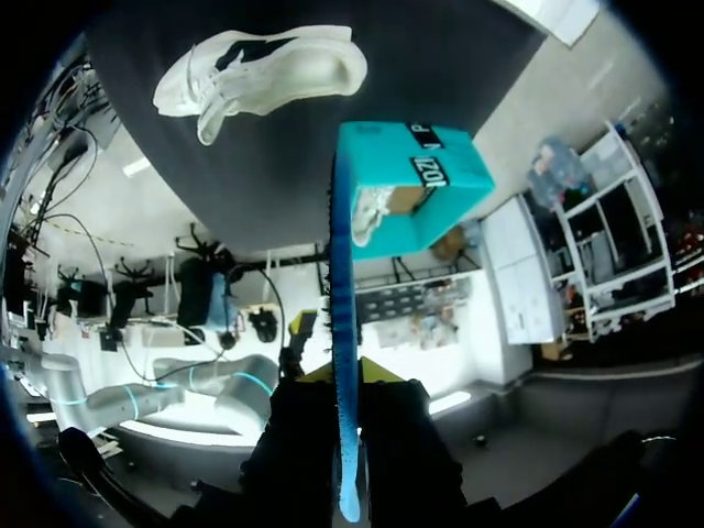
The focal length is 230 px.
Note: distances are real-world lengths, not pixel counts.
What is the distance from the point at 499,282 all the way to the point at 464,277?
23.31 inches

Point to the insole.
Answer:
(344, 307)

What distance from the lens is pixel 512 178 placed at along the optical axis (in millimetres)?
1936

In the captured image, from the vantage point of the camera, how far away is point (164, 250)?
6.671ft

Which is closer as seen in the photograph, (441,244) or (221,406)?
(221,406)

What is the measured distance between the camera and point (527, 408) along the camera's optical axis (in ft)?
7.50

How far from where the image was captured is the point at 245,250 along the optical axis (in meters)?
0.85

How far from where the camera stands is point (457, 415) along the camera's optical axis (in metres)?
2.65

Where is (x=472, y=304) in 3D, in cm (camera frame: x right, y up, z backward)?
(189.6, -53.6, -335.6)

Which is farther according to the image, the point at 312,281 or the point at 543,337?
the point at 312,281

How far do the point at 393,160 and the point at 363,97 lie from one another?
0.415 feet

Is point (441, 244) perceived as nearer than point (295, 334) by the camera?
No

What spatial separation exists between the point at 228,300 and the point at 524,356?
13.622 ft

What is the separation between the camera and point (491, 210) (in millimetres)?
2704

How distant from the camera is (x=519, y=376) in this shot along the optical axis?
2.71 meters

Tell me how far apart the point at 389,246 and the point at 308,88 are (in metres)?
0.57

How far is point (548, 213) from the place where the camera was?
79.09 inches

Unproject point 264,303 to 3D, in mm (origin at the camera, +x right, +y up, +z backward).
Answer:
(-1014, -368, -2490)
